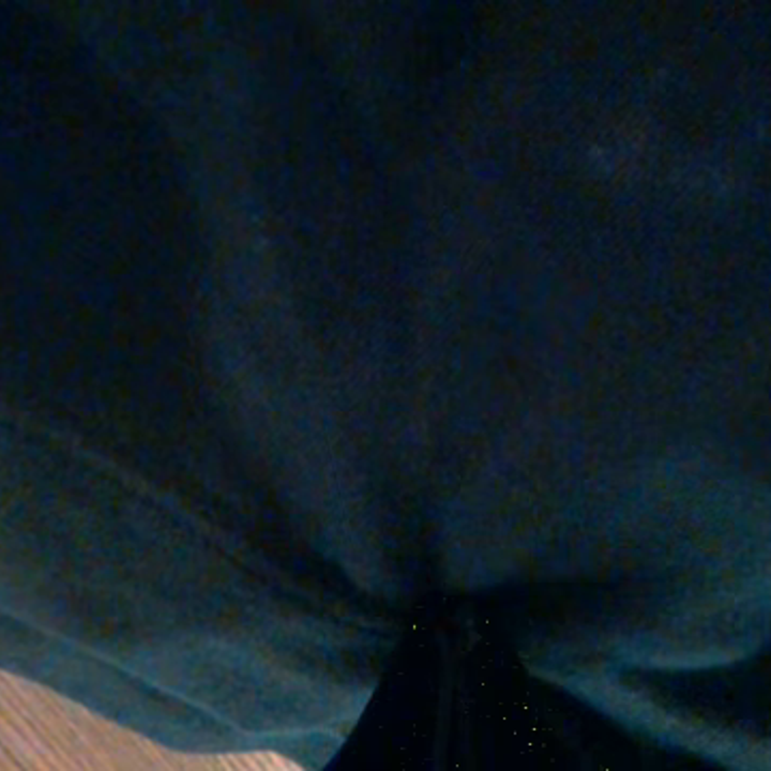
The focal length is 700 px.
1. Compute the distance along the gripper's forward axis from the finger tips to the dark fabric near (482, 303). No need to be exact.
15mm.
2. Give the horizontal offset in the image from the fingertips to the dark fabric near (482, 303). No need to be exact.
3mm right.
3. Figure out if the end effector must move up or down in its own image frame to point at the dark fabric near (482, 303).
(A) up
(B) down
A
